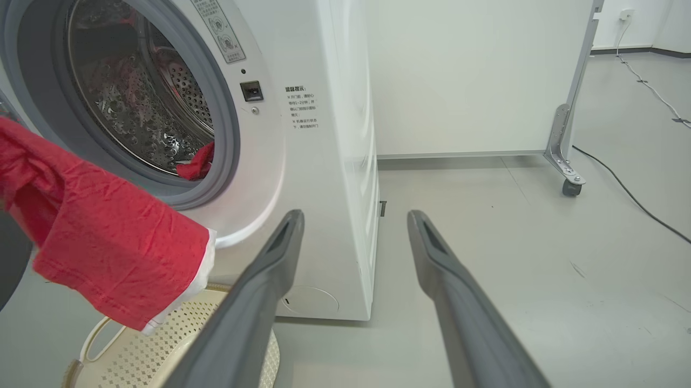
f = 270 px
larger camera distance the spot at pixel x=341, y=250 or the spot at pixel x=322, y=113:
the spot at pixel x=341, y=250
depth of the spot at pixel x=66, y=311:
634 millimeters
the spot at pixel x=263, y=34 z-depth:
238 millimeters
the spot at pixel x=72, y=218 camera range:
218 millimeters
the spot at pixel x=183, y=270 camera distance:
286 millimeters
lens-to-spot at pixel x=104, y=101 distance:
462 millimeters
dist the spot at pixel x=183, y=270 to the spot at pixel x=104, y=101:
399 millimeters
